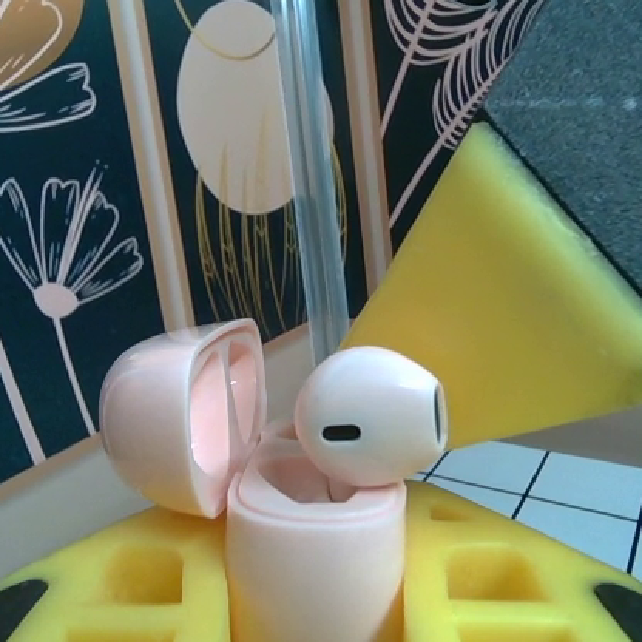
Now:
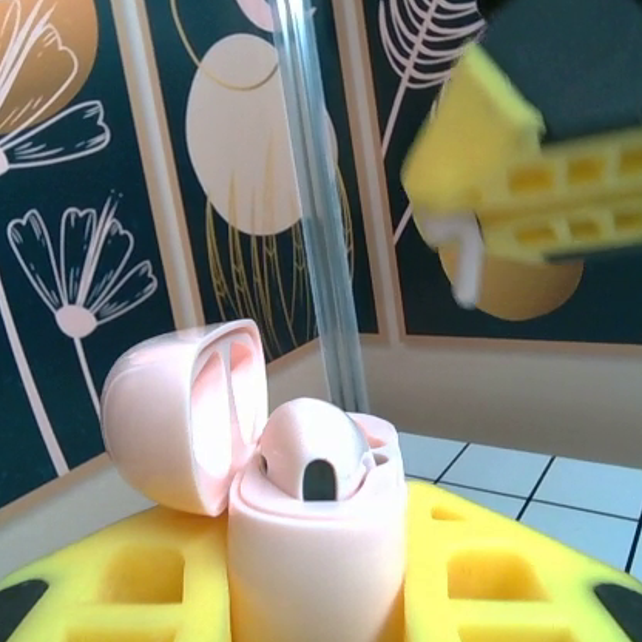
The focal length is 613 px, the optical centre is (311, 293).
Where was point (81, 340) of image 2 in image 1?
[60, 320]
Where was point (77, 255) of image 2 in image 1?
[59, 229]
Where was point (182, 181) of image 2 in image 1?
[172, 154]
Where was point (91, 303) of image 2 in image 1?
[73, 281]
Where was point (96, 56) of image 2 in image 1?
[82, 14]
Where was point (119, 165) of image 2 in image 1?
[105, 134]
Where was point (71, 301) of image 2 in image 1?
[51, 279]
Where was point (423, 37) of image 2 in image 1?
[430, 11]
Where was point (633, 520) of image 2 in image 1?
[632, 521]
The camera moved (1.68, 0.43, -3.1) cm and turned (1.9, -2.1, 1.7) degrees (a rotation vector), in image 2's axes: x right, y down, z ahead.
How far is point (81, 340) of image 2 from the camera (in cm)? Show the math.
Same point in image 1: (60, 320)
Lens distortion: small
Corrected for the turn = (60, 320) rotated by (-1.9, 2.1, -1.7) degrees = (87, 347)
Disparity in y = 347 - 340 = 7 px, too small to triangulate
Estimated depth: about 58.0 cm
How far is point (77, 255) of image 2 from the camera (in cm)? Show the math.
Same point in image 1: (59, 229)
Lens distortion: small
Corrected for the turn = (59, 229) rotated by (-1.9, 2.1, -1.7) degrees = (84, 257)
Disparity in x = 84 - 77 = 7 px, too small to triangulate
Estimated depth: about 57.8 cm
